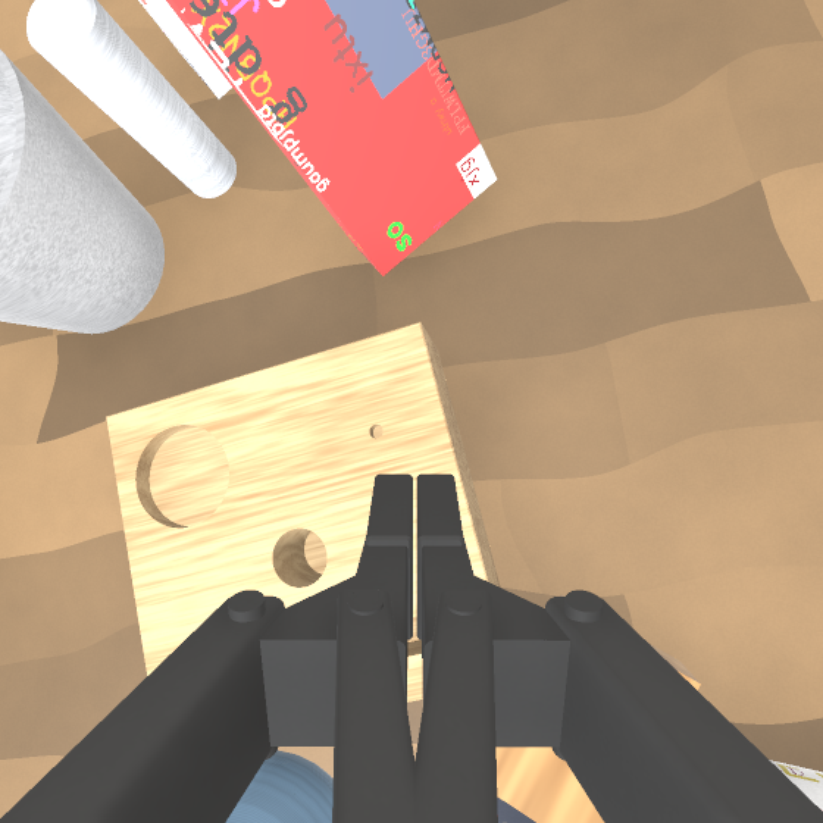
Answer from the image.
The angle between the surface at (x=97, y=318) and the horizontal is 81°.
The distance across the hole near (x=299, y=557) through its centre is 1.8 cm.
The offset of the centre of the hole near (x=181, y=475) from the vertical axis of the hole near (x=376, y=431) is 6.8 cm.
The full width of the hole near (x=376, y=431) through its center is 0.4 cm.
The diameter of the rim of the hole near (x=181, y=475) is 3.4 cm.
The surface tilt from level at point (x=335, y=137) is 59°.
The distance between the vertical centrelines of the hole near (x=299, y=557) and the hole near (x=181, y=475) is 4.9 cm.
